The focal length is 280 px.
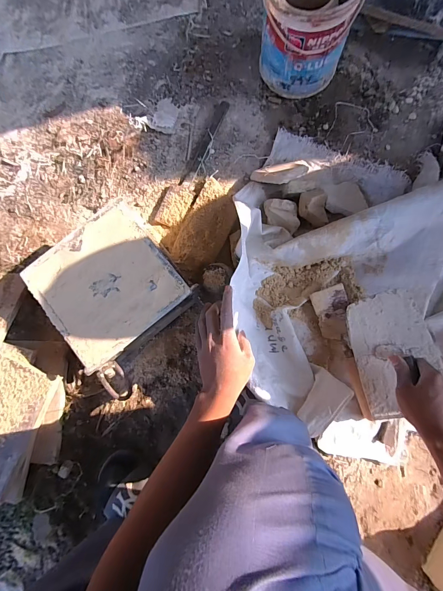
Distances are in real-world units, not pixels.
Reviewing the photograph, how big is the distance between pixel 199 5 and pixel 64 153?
50.8 cm

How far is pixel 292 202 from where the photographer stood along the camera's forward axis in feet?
1.961

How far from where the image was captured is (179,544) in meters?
0.153

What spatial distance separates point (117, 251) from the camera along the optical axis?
51.5cm

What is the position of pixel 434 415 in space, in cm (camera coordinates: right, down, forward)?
(29.9, 16.9, 40.0)

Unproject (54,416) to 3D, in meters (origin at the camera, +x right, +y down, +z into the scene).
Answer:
(-0.351, 0.255, 0.599)

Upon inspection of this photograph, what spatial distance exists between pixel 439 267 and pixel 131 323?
580mm

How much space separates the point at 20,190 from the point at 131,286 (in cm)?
43.9

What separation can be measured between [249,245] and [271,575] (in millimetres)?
511

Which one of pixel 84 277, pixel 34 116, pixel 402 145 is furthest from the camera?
pixel 34 116

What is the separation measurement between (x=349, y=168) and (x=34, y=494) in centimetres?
95.9

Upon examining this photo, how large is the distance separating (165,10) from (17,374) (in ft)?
3.069

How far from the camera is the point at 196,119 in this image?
680mm

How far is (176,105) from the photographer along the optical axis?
0.682m

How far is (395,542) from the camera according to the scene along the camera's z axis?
0.547 m

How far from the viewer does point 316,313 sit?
1.942ft

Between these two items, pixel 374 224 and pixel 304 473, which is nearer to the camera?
pixel 304 473

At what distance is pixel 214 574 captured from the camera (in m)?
0.136

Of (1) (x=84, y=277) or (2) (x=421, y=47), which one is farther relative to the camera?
(2) (x=421, y=47)

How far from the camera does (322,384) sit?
519mm

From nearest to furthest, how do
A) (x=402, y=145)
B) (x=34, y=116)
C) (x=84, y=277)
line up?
(x=84, y=277) → (x=402, y=145) → (x=34, y=116)

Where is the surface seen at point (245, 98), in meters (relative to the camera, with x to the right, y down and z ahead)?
(0.057, -0.468, 0.676)

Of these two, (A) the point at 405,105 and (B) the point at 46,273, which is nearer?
(B) the point at 46,273
